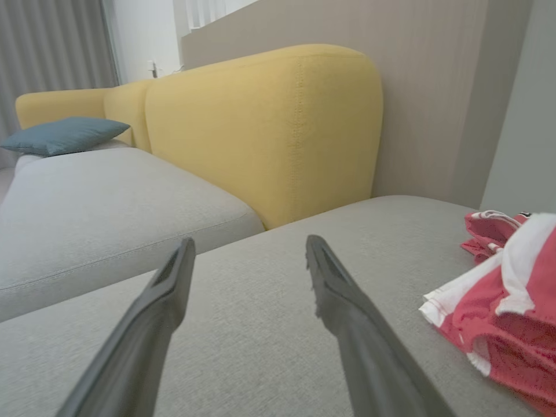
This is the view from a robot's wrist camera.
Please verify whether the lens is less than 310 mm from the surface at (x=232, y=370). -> Yes.
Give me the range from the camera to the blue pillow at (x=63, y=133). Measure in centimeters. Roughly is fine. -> About 129 cm from the camera.
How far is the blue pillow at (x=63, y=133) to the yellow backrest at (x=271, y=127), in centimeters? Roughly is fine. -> Approximately 126 cm.
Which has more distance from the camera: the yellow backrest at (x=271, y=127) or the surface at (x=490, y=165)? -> My answer is the surface at (x=490, y=165).
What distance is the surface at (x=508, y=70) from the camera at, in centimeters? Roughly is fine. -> Roughly 64 cm.
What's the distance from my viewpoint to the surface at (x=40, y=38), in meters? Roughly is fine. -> 2.55 m.
